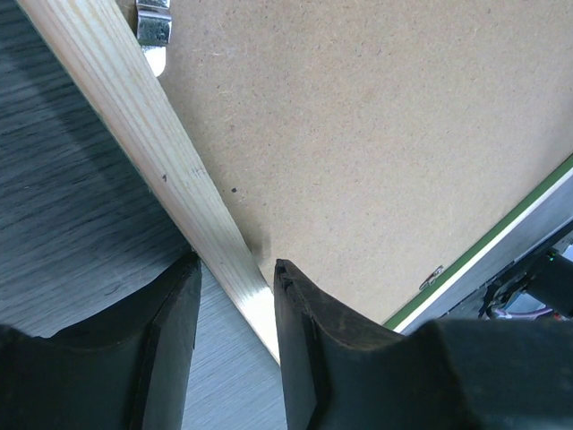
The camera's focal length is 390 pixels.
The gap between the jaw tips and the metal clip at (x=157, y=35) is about 85mm.
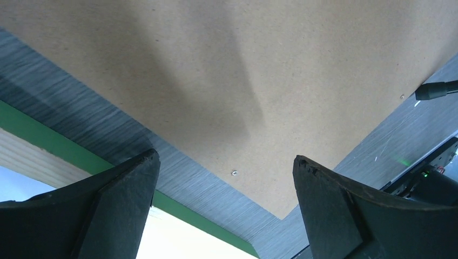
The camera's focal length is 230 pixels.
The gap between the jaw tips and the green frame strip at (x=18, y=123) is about 104mm.
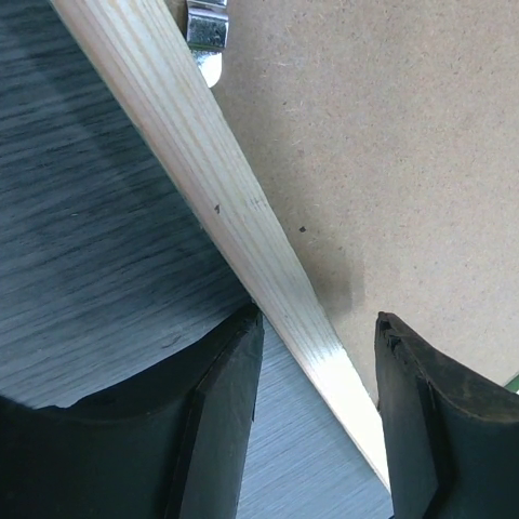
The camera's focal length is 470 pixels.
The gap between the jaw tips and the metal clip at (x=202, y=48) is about 84mm.
